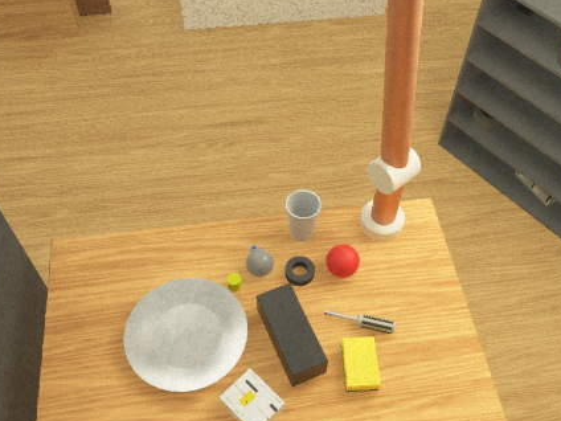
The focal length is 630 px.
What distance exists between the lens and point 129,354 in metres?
1.175

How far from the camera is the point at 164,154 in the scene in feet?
7.778

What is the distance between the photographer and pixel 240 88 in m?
2.576

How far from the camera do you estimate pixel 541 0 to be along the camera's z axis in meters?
1.766

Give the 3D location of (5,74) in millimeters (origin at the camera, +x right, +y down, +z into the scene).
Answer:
(-1115, -551, 2613)

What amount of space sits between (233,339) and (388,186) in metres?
0.410

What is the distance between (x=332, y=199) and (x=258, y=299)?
1.100 m

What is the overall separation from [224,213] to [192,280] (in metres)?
0.958

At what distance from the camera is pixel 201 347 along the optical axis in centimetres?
119.8

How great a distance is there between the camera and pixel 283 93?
2.560 metres

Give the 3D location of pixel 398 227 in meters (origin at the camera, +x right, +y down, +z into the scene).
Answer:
(0.248, 0.035, 1.321)

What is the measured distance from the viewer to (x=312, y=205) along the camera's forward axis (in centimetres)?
131.1

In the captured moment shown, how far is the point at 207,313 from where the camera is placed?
48.81 inches

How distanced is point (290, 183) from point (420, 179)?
1.558ft
